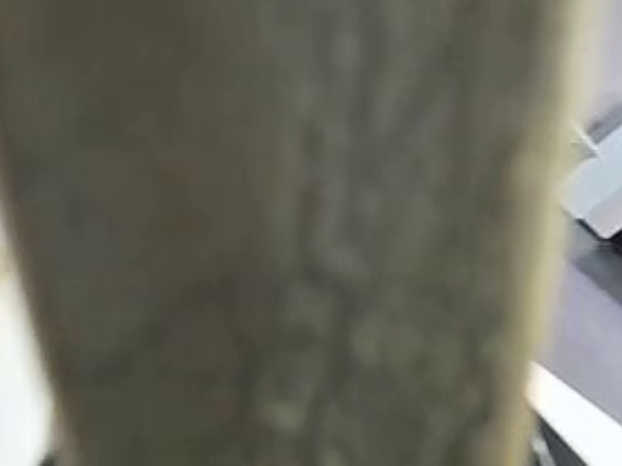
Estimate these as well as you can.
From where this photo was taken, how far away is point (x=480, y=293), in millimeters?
44 millimeters

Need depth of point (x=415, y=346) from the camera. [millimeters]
45 millimeters

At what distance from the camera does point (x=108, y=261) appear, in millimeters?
41 millimeters

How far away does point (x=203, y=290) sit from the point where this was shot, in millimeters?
42 millimeters

